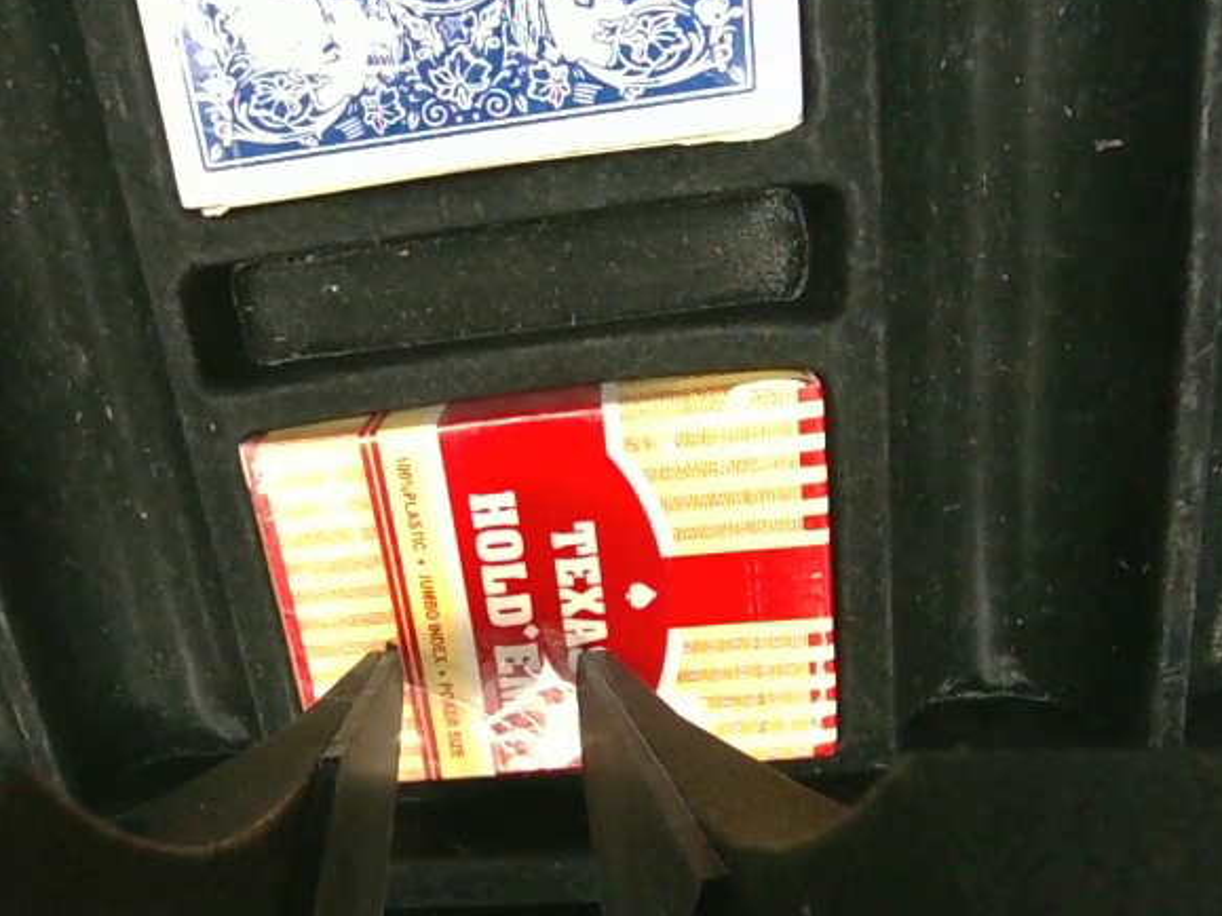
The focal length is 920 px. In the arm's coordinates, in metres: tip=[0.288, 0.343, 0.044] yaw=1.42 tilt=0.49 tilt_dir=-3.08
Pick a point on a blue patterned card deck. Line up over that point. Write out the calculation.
Blue patterned card deck: at (385, 51)
Spot straight below the gripper: (493, 646)
Offset right in the picture ≈ -0.014 m
Offset up in the picture ≈ 0.092 m
Picture right, in the arm's axes = (cos(yaw), sin(yaw)) = (cos(1.42), sin(1.42)) = (0.150, 0.989)
Picture up, in the arm's axes = (-sin(yaw), cos(yaw)) = (-0.989, 0.150)
Move = offset right × picture right + offset up × picture up = -0.014 × (0.150, 0.989) + 0.092 × (-0.989, 0.150) = (-0.093, 0.000) m
Target = tip + move = (0.288, 0.343) + (-0.093, 0.000) = (0.195, 0.343) m
Length of the move = √((-0.093)² + 0.000²) = 0.093 m
Lined up to begin with (within 0.02 m)? 0.093 ≥ 0.02, so no
